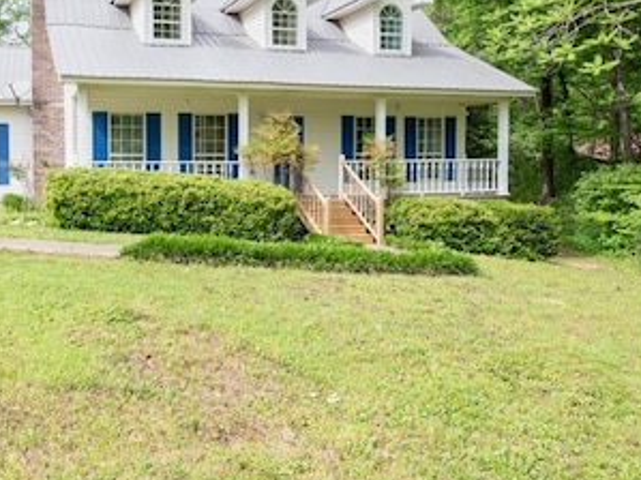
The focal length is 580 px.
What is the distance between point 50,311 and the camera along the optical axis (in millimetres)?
5813

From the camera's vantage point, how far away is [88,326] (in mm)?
5610

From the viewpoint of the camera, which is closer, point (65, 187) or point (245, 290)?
point (245, 290)

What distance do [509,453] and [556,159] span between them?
20.4 metres

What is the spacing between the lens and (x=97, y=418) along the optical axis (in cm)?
420

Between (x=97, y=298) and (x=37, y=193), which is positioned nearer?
(x=97, y=298)

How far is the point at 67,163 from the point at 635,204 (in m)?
12.7

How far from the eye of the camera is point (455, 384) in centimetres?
578

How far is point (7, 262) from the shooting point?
747 centimetres

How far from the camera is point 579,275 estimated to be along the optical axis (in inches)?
478

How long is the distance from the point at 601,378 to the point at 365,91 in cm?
956

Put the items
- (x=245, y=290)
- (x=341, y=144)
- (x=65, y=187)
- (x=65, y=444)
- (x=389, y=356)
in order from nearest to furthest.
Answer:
(x=65, y=444) → (x=389, y=356) → (x=245, y=290) → (x=65, y=187) → (x=341, y=144)

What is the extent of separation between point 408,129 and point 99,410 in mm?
14698

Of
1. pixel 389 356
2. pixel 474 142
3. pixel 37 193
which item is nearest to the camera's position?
pixel 389 356

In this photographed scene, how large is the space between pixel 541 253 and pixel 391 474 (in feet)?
34.0

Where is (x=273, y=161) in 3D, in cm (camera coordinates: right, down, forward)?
(-116, -182, 1335)

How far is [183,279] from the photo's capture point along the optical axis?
782cm

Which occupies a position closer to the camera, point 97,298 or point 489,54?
point 97,298

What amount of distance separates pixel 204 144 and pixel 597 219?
9384mm

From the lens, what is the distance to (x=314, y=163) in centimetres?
1559

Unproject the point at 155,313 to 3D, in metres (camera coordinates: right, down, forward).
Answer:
(-1.83, 0.80, 6.24)

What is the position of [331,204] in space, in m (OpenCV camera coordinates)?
(0.11, -0.86, 13.75)

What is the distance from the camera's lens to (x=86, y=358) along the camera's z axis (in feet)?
16.3
